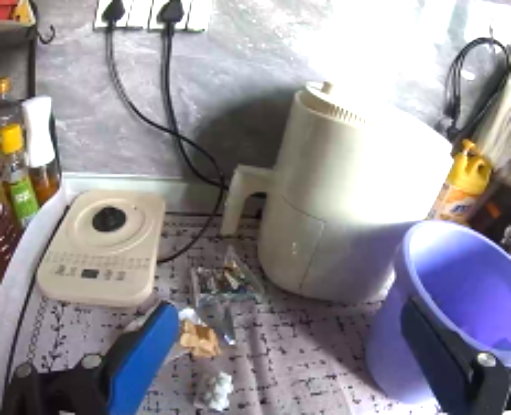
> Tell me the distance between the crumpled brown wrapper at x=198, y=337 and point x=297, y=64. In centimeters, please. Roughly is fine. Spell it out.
forty centimetres
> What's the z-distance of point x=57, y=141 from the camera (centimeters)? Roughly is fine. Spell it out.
thirty-eight centimetres
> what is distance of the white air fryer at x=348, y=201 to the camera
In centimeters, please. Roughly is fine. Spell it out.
twenty-eight centimetres
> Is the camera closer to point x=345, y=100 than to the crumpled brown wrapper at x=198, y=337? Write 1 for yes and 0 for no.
0
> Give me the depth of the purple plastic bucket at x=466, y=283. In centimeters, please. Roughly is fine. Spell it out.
twenty-eight centimetres
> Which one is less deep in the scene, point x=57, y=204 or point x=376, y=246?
point x=376, y=246
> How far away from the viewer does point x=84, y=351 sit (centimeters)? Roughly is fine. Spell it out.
twenty-four centimetres
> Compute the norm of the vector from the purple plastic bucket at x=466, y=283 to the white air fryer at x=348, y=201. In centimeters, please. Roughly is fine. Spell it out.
twenty-one centimetres
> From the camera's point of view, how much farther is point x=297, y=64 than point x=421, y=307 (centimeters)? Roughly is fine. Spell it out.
thirty-one centimetres
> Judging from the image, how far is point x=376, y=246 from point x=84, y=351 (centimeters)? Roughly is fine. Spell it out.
thirty-seven centimetres
